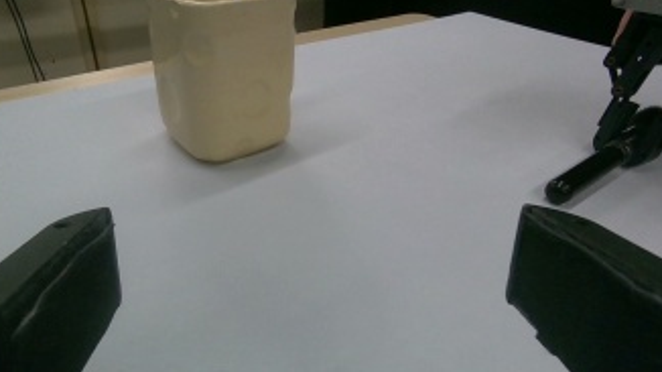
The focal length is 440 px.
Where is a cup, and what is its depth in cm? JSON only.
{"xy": [220, 37], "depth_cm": 25.8}
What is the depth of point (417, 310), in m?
0.211
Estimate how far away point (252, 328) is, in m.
0.201
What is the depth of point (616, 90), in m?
0.324
